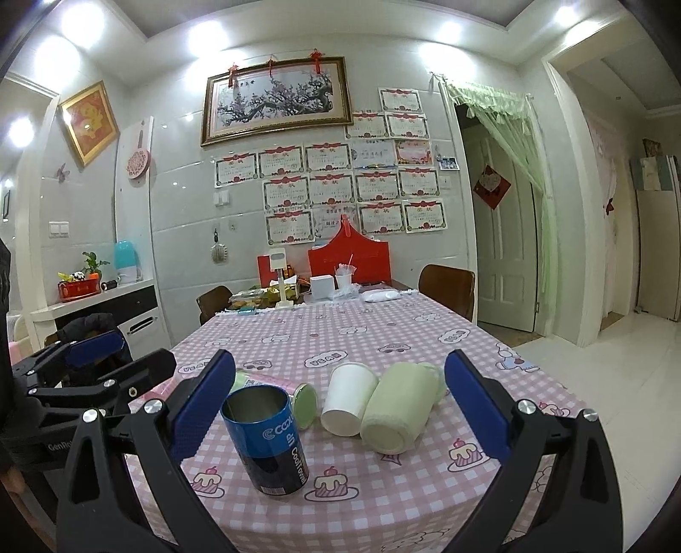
(1) Which has the larger depth value, the point at (x=135, y=283) or the point at (x=539, y=286)? Tell me briefly.
Solution: The point at (x=539, y=286) is the more distant one.
(2) Judge whether the point at (x=298, y=263) lies more than 2.7 feet away from the camera.
Solution: Yes
(3) How distant is the point at (x=135, y=283) from the point at (x=298, y=263)? Tell me briefly.
Solution: Close to 3.4 feet.
(4) Using depth, how far is the point at (x=292, y=484) from the point at (x=522, y=199)? Tell me briefly.
Solution: I'd say 8.0 feet.
(5) Would you say the point at (x=153, y=89) lies more than 9 feet from where the camera is?
Solution: No
(6) How far is the point at (x=153, y=89) from the point at (x=539, y=286)? Tell me briefly.
Solution: 11.6 feet
(7) I'm trying to figure out if the point at (x=211, y=484) or the point at (x=522, y=199) is closer to the camera. Which? Tell me briefly.
Solution: The point at (x=211, y=484) is the nearer one.
